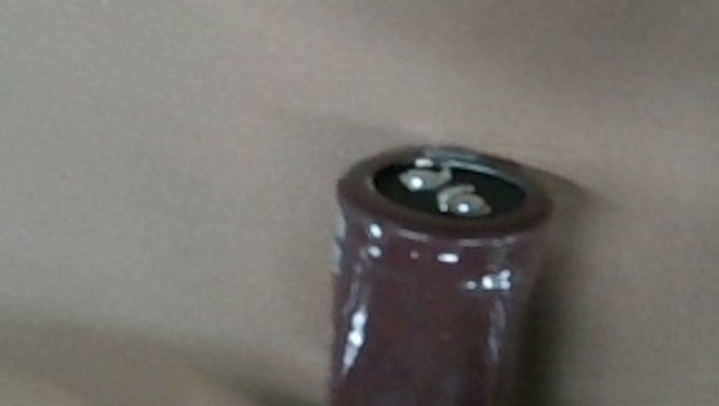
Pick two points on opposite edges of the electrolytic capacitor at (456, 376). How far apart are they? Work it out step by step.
Physical span ≈ 2.8 cm
Edge pixels: (332, 369), (523, 380)
Span in the image = √((523 - 332)² + (380 - 369)²) = 191 px
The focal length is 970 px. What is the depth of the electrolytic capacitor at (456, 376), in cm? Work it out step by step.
Distance = focal length × physical span / span in the image = 970 × 2.8 / 191 = 14.2 cm
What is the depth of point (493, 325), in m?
0.130
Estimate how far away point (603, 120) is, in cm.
13.9
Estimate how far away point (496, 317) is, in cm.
12.9
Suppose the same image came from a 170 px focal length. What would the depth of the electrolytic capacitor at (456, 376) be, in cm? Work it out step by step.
Distance = focal length × physical span / span in the image = 170 × 2.8 / 191 = 2.5 cm
